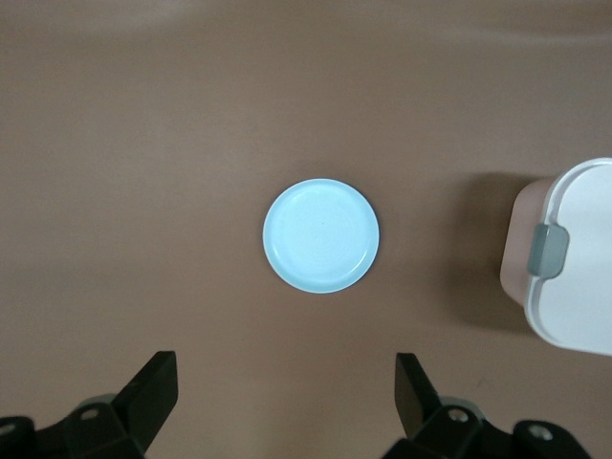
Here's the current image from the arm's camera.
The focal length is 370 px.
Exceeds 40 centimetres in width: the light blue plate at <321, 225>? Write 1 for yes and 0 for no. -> 0
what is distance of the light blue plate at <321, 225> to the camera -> approximately 60.4 centimetres
